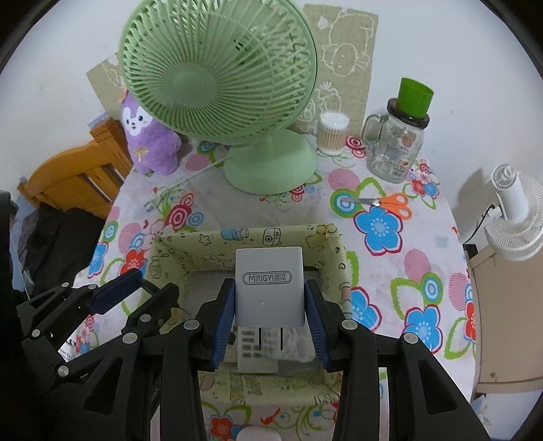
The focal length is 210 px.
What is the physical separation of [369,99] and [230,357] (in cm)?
49.4

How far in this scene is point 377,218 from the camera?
11.80 inches

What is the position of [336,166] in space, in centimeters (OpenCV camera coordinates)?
(12.3, -12.1, 35.9)

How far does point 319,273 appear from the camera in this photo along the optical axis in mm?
258

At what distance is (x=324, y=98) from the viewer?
342mm

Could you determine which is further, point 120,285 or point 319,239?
point 319,239

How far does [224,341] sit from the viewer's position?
3.20 inches

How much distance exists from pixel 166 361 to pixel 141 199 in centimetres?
41.1

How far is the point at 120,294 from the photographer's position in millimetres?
126

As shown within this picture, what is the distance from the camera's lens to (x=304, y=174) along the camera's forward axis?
34.5 cm

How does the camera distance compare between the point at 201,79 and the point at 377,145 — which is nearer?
the point at 201,79

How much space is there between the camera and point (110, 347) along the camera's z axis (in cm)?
5.3

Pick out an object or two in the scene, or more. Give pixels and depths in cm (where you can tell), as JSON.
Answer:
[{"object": "grey MINGYI charger plug", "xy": [268, 271], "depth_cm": 11.4}, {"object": "purple plush", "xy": [149, 139], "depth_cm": 32.4}, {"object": "green desk fan", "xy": [267, 162], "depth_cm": 34.6}, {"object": "glass jar mug", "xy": [395, 149]}, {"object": "white fan", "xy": [516, 217]}, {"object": "cotton swab tub", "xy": [332, 134], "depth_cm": 33.1}]

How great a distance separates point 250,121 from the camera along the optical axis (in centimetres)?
18.7

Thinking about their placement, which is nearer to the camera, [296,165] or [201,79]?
[201,79]

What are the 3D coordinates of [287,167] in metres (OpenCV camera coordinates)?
(0.030, -0.109, 0.343)

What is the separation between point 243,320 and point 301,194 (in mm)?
259

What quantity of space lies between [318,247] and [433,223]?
24.9 cm
